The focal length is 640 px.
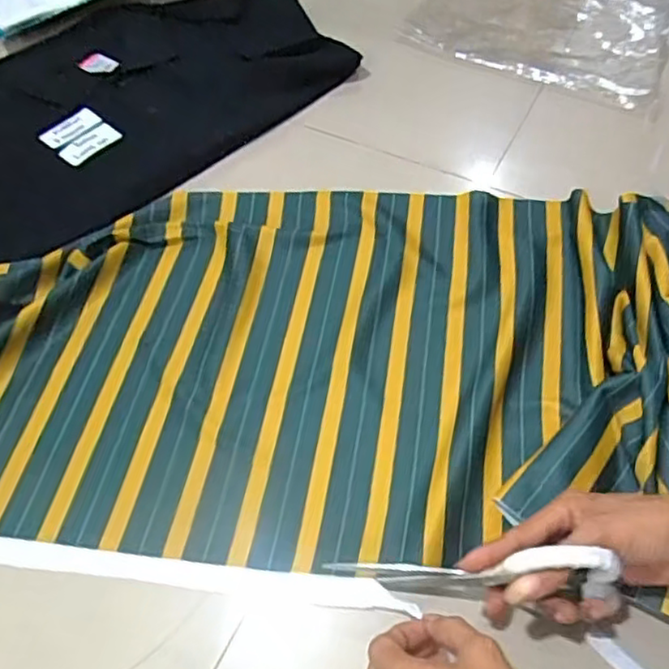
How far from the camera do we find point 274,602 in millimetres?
490

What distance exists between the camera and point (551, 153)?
675 mm

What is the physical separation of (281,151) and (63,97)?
0.277 metres

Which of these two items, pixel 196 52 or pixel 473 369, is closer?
pixel 473 369

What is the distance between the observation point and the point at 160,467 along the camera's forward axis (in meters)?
0.566

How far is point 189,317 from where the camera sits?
624mm

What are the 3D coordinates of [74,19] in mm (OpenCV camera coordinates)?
(-318, -395, 846)

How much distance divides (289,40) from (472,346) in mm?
473

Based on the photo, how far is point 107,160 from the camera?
0.761 m

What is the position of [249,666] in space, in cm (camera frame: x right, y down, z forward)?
(-5.6, 23.3, 47.7)

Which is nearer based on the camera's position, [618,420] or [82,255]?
[618,420]

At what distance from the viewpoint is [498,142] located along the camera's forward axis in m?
0.690

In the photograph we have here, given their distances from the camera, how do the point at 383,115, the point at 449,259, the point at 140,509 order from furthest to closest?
1. the point at 383,115
2. the point at 449,259
3. the point at 140,509

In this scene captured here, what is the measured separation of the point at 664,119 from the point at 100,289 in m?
0.639

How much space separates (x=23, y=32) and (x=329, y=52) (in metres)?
0.390

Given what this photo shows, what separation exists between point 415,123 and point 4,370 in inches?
18.94

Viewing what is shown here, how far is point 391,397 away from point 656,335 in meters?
0.235

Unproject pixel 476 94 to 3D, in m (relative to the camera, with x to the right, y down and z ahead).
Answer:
(0.170, -0.286, 0.737)

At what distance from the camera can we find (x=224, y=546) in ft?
1.739

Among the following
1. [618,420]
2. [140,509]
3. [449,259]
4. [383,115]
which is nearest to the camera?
[618,420]

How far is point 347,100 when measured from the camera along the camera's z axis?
769 millimetres

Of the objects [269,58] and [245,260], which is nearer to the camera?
[245,260]

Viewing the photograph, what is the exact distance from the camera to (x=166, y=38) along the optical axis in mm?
814
